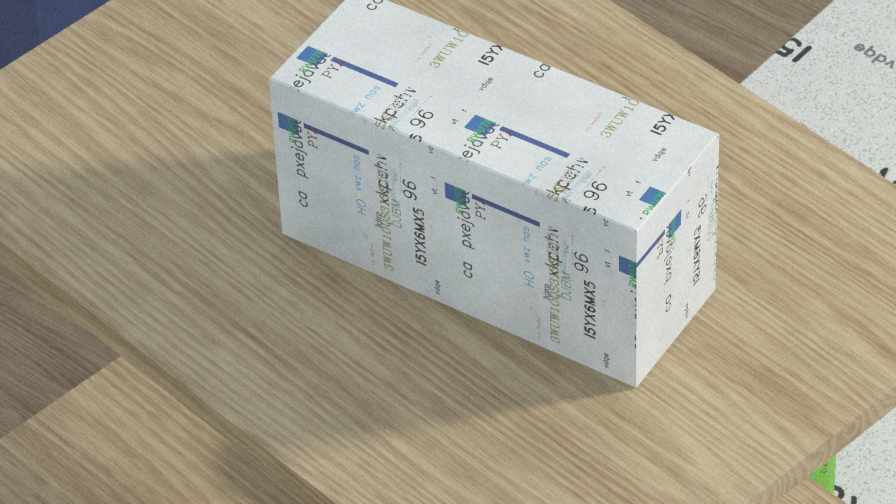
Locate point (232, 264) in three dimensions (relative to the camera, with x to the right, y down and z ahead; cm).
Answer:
(-9.3, 0.6, 167.0)

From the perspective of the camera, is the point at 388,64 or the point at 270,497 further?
the point at 270,497

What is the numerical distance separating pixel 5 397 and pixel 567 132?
1.783 metres

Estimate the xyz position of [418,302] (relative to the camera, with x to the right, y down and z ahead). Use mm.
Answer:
(-13, 22, 1650)

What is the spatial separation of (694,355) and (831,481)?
1.565 feet

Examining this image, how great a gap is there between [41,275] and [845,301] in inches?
13.55

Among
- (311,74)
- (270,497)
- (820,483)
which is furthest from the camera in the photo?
(820,483)

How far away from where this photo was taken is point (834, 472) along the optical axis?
6.843 ft

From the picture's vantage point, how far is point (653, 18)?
3.622 metres

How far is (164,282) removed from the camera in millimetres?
1664

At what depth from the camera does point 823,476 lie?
2.066m

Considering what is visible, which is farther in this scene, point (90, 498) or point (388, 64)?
point (90, 498)

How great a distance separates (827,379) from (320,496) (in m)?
0.217

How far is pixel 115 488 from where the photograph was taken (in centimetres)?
188.0

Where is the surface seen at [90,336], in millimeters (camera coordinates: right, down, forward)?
(-309, 73, 3357)

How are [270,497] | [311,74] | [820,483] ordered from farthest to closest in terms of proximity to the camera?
[820,483]
[270,497]
[311,74]

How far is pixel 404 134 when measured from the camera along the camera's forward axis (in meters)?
1.590

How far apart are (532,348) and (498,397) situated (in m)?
0.031

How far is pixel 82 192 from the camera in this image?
1704 mm

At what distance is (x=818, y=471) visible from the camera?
2057 mm

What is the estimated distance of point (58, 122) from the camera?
1.736 metres

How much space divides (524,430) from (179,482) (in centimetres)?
33.0

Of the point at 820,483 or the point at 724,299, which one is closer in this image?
the point at 724,299
